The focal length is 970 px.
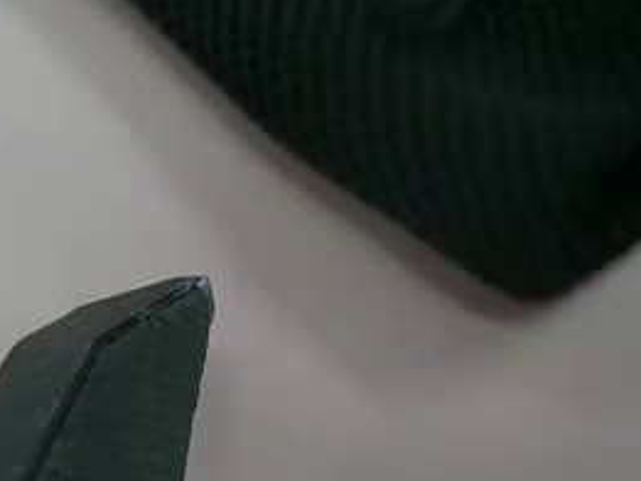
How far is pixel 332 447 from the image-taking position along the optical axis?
0.11m

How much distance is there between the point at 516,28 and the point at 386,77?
0.02 meters

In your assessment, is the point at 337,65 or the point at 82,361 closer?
the point at 82,361

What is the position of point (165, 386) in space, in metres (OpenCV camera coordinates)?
(-0.014, 0.014, 0.094)

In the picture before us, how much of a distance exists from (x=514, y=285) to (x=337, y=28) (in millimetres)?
51

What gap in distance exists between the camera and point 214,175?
0.14 metres

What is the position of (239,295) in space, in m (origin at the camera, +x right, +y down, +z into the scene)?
(-0.010, 0.007, 0.126)

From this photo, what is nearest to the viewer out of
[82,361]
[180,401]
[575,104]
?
[82,361]

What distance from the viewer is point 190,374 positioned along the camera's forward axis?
104mm

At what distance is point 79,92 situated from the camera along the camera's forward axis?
0.16 m

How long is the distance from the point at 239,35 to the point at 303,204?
0.104ft

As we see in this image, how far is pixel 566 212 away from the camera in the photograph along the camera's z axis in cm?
11.7

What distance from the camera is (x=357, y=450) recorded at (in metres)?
0.11

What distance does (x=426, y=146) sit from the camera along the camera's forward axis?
0.13 metres

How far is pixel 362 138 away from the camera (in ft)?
0.43

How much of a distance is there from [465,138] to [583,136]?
1.5 centimetres

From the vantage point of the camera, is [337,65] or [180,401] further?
[337,65]

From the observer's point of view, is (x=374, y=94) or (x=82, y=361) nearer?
(x=82, y=361)

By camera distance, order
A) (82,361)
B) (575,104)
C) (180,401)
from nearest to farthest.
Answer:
(82,361) < (180,401) < (575,104)

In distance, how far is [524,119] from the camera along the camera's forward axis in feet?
0.41

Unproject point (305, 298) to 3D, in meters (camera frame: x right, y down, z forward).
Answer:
(-0.002, 0.007, 0.124)

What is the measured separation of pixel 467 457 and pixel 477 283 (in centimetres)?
2.4
